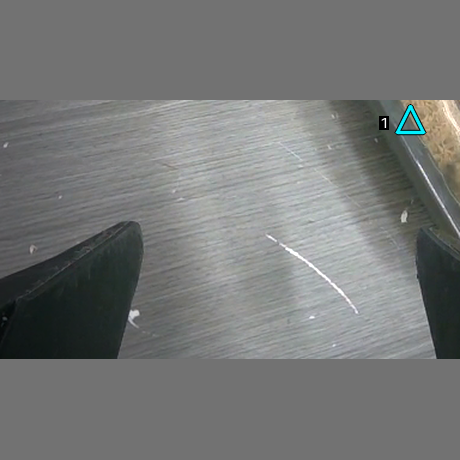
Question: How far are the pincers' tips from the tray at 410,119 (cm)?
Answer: 13.9 cm

